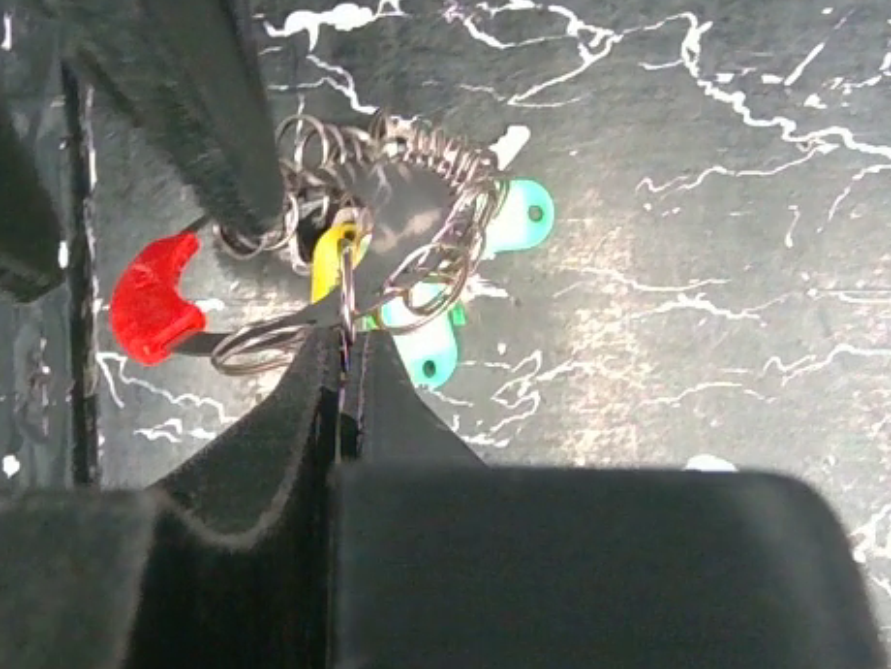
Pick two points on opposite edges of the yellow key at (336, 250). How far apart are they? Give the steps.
Real size ≈ 2.2 cm
Endpoints: (312, 281), (355, 228)
Size in pixels = √((355 - 312)² + (281 - 228)²) = 68 px
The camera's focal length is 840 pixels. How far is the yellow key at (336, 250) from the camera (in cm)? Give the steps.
Depth = focal length · real size / size in pixels = 840 · 2.2 / 68 = 27.2 cm
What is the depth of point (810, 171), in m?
0.27
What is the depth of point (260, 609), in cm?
5.1
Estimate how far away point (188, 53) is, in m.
0.08
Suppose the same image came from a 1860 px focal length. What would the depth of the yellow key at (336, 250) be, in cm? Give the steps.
Depth = focal length · real size / size in pixels = 1860 · 2.2 / 68 = 60.2 cm
